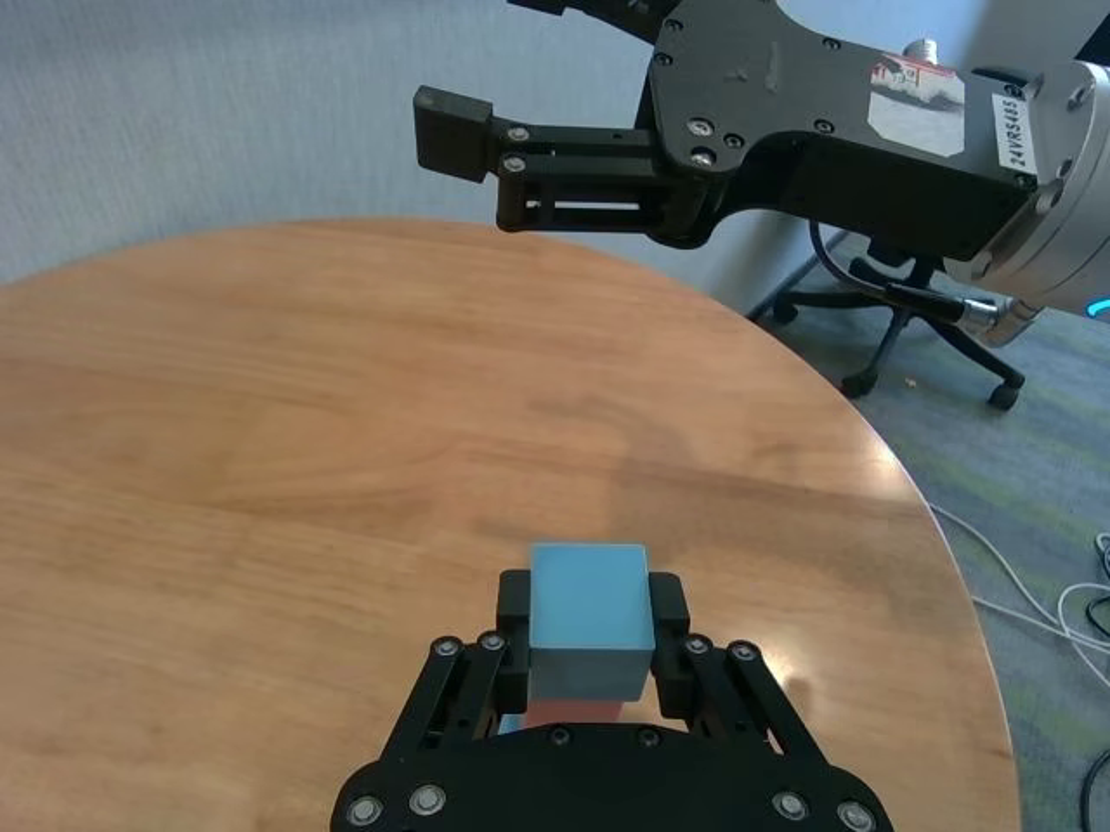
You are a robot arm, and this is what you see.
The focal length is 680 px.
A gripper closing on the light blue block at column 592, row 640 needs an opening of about 2.9 centimeters.
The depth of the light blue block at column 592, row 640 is 15.9 centimeters.
